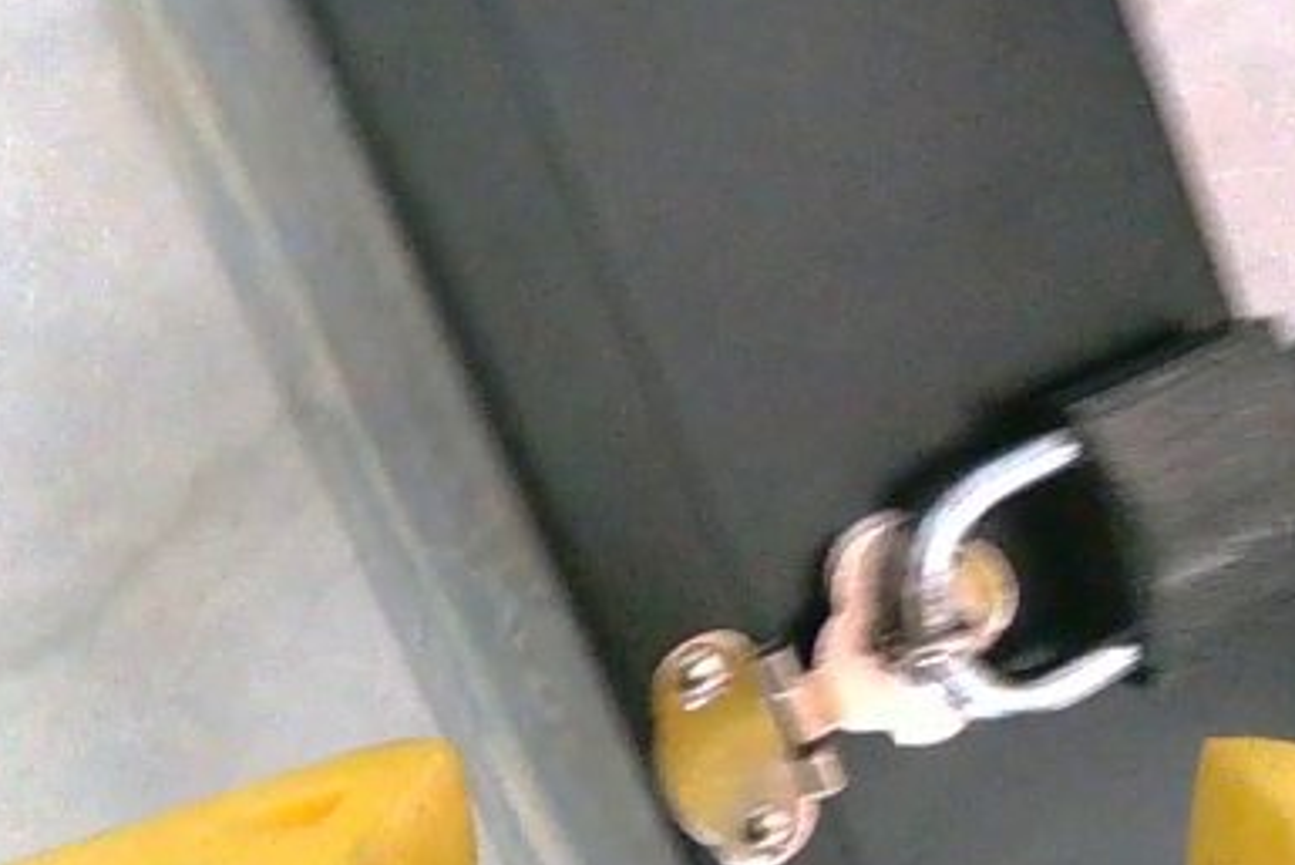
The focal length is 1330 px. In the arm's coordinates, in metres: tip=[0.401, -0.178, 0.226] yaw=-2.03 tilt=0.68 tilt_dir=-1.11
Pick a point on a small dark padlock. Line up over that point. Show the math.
Small dark padlock: pixel (1205, 482)
Going straight down, the gripper lands at: (695, 725)
Offset right in the image ≈ 0.052 m
Offset up in the image ≈ 0.020 m
Image right, in the arm's axes = (cos(yaw), sin(yaw)) = (cos(-2.03), sin(-2.03)) = (-0.443, -0.896)
Image up, in the arm's axes = (-sin(yaw), cos(yaw)) = (0.896, -0.443)
Move = offset right × image right + offset up × image up = 0.052 × (-0.443, -0.896) + 0.020 × (0.896, -0.443) = (-0.005, -0.055) m
New position = tip + move = (0.401, -0.178) + (-0.005, -0.055) = (0.396, -0.233) m
Distance to move = √((-0.005)² + (-0.055)²) = 0.055 m
Lined up before the move (within 0.02 m)? 0.055 ≥ 0.02, so no
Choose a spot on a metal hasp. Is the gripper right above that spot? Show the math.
Metal hasp: pixel (741, 728)
Going straight down, the gripper lands at: (695, 725)
Offset right in the image ≈ 0.005 m
Offset up in the image ≈ -0.001 m
Image right, in the arm's axes = (cos(yaw), sin(yaw)) = (cos(-2.03), sin(-2.03)) = (-0.443, -0.896)
Image up, in the arm's axes = (-sin(yaw), cos(yaw)) = (0.896, -0.443)
Move = offset right × image right + offset up × image up = 0.005 × (-0.443, -0.896) + (-0.001) × (0.896, -0.443) = (-0.003, -0.004) m
New position = tip + move = (0.401, -0.178) + (-0.003, -0.004) = (0.398, -0.182) m
Distance to move = √((-0.003)² + (-0.004)²) = 0.005 m
Lined up (within 0.02 m)? 0.005 < 0.02, so yes
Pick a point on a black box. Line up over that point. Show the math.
Black box: pixel (708, 5)
Going straight down, the gripper lands at: (695, 725)
Offset right in the image ≈ 0.002 m
Offset up in the image ≈ 0.066 m
Image right, in the arm's axes = (cos(yaw), sin(yaw)) = (cos(-2.03), sin(-2.03)) = (-0.443, -0.896)
Image up, in the arm's axes = (-sin(yaw), cos(yaw)) = (0.896, -0.443)
Move = offset right × image right + offset up × image up = 0.002 × (-0.443, -0.896) + 0.066 × (0.896, -0.443) = (0.058, -0.031) m
New position = tip + move = (0.401, -0.178) + (0.058, -0.031) = (0.459, -0.209) m
Distance to move = √(0.058² + (-0.031)²) = 0.066 m
Lined up before the move (within 0.02 m)? 0.066 ≥ 0.02, so no
